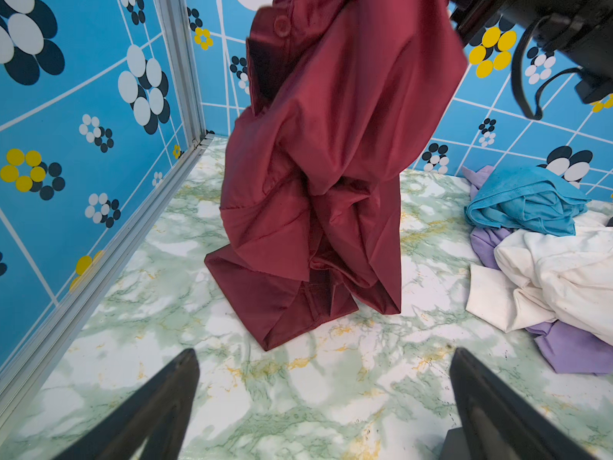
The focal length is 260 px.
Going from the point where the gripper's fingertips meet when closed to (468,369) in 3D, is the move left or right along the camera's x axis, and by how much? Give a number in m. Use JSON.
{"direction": "right", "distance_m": 0.047}

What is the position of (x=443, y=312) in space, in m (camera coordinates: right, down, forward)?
(0.213, 0.119, 0.393)

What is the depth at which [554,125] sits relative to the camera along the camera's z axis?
0.576m

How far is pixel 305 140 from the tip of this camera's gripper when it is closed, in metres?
0.118

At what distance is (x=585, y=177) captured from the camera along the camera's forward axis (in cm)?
65.4

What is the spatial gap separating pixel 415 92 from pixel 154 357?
0.364 metres

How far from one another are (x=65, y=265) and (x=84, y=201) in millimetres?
89

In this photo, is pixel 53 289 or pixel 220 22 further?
pixel 220 22

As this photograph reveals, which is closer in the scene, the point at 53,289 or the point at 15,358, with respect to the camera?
the point at 15,358

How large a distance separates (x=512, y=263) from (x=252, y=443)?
43.0 centimetres

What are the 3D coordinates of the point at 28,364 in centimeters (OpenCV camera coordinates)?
(-32.3, 14.5, 32.8)

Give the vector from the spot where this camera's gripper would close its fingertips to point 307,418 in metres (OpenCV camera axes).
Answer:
(-0.002, 0.147, 0.197)

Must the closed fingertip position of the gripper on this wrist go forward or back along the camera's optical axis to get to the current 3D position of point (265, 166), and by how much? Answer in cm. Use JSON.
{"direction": "forward", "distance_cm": 8.3}

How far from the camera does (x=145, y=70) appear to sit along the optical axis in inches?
18.28

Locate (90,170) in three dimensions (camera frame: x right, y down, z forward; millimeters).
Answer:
(-321, -85, 397)

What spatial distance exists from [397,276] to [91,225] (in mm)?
458

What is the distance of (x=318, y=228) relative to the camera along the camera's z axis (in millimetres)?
265

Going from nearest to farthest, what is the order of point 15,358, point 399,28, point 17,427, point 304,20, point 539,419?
point 539,419
point 399,28
point 304,20
point 17,427
point 15,358

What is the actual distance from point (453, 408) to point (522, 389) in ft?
0.354

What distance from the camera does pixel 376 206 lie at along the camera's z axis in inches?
9.25

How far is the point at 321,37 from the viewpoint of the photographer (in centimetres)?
15.2

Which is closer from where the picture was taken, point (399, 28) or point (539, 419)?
point (539, 419)

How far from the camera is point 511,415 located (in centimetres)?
6.3

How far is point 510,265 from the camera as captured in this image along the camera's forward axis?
40.3 centimetres

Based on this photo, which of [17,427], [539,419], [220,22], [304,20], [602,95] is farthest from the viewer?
[220,22]

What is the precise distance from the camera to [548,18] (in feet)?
0.505

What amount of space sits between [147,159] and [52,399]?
0.375m
